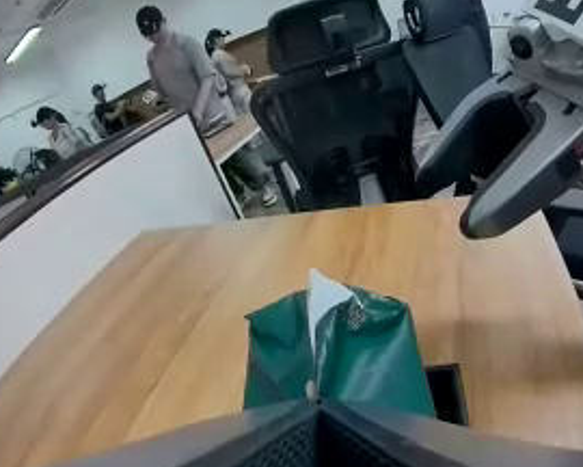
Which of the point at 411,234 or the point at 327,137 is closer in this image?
the point at 411,234

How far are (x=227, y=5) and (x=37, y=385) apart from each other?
475.4 cm

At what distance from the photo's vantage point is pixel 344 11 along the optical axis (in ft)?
2.331

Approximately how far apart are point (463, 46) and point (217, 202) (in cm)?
102.6

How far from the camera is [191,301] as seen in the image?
1.875 feet

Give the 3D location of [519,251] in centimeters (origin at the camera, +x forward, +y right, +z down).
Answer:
(40.0, 32.2, 2.6)

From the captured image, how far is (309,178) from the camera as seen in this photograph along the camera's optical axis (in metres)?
1.061

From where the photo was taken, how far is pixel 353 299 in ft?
0.469

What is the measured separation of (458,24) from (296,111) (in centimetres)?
55.5

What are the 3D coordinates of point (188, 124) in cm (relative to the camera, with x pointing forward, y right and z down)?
(116.1, -38.4, -40.6)

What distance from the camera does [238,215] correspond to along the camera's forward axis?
1.444 metres

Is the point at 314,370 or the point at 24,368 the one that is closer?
the point at 314,370

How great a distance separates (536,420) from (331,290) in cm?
26.5

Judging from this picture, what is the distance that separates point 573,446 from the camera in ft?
0.634

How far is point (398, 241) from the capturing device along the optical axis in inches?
20.31

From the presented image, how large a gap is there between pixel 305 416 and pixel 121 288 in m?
0.726

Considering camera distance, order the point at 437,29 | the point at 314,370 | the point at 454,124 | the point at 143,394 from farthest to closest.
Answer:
the point at 437,29, the point at 143,394, the point at 454,124, the point at 314,370

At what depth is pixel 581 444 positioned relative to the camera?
7.51 inches

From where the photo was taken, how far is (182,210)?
1.121 meters

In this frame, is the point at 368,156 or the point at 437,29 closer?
the point at 437,29

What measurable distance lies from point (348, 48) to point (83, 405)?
0.932m

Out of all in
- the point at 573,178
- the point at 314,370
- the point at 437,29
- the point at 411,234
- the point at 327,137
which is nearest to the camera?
the point at 314,370

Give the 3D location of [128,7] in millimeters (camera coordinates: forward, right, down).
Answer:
(4000, -2438, -3314)
